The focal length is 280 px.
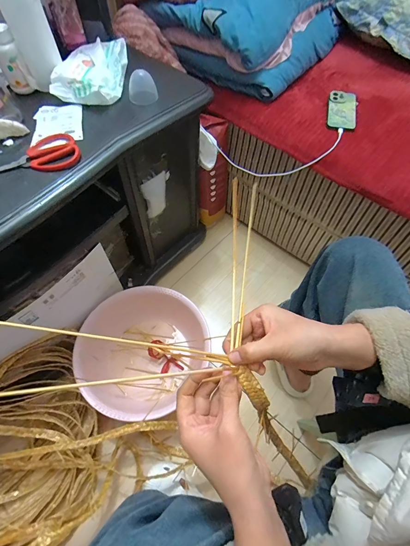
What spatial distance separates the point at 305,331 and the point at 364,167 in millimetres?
596

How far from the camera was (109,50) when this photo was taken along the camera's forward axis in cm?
62.7

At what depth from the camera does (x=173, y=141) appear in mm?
681

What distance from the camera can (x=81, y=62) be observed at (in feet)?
1.96

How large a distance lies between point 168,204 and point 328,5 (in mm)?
881

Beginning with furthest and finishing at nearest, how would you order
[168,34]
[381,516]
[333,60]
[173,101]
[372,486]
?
[333,60], [168,34], [173,101], [372,486], [381,516]

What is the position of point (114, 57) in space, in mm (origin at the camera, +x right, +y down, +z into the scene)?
(-194, -462, 606)

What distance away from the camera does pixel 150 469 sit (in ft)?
2.35

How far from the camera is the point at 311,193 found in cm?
81.8

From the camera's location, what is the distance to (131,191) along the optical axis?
66.4 cm

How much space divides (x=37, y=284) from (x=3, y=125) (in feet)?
0.99

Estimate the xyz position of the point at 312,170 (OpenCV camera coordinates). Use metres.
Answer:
(0.286, -0.273, 0.750)

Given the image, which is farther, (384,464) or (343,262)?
(343,262)

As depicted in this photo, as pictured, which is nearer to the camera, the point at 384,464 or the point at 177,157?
the point at 384,464

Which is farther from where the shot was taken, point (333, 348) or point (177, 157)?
point (177, 157)

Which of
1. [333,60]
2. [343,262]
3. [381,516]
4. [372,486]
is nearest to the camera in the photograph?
[381,516]

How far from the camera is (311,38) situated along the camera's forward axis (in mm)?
873

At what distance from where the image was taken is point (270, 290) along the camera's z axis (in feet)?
3.30

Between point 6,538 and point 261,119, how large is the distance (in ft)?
3.56

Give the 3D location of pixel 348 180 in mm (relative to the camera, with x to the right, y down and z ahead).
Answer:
(366, -237, 718)

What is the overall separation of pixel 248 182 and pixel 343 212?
325 millimetres

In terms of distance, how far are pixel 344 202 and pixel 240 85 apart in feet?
1.45

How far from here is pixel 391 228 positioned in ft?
2.42
